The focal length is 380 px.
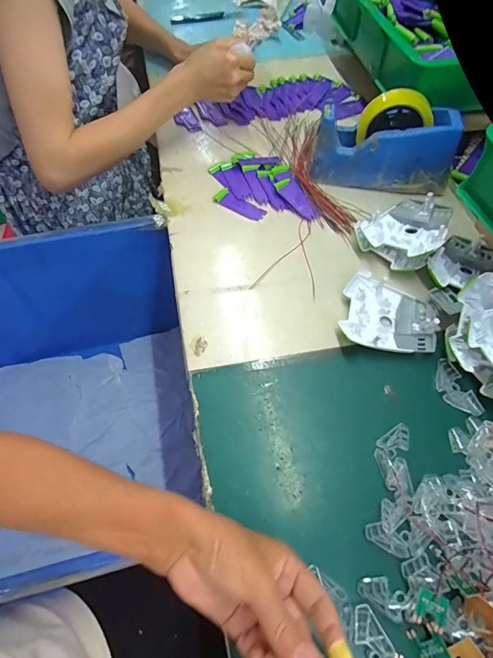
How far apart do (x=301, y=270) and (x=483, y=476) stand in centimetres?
30.3

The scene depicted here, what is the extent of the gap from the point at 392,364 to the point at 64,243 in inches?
20.44

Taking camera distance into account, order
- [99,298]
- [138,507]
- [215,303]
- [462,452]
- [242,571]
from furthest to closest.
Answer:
1. [99,298]
2. [215,303]
3. [462,452]
4. [138,507]
5. [242,571]

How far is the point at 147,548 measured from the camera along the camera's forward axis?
11.10 inches

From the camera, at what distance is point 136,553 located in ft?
0.928

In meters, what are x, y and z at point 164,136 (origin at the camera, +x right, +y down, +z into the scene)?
(-0.138, -0.325, 0.638)

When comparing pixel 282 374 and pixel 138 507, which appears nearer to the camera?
pixel 138 507

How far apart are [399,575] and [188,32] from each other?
3.483ft

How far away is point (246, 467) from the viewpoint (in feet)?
1.232

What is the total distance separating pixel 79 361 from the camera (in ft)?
2.769

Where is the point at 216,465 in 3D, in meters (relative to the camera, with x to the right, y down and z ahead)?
(-0.030, 0.135, 0.375)

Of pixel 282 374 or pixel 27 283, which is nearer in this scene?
pixel 282 374

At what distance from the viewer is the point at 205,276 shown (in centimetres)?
48.9

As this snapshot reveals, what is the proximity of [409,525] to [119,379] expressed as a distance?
655mm

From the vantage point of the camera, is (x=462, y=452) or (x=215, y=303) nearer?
(x=462, y=452)

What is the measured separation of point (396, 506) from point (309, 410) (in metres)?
0.120

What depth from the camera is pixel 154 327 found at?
864 mm

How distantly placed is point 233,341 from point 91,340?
1.723 ft

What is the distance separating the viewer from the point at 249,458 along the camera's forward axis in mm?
379

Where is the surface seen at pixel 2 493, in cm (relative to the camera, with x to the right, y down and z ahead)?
(-18.7, 12.5, 28.9)

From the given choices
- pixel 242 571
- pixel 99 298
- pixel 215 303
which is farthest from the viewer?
pixel 99 298

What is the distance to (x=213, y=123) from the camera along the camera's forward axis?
2.172ft

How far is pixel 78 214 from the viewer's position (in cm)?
66.2
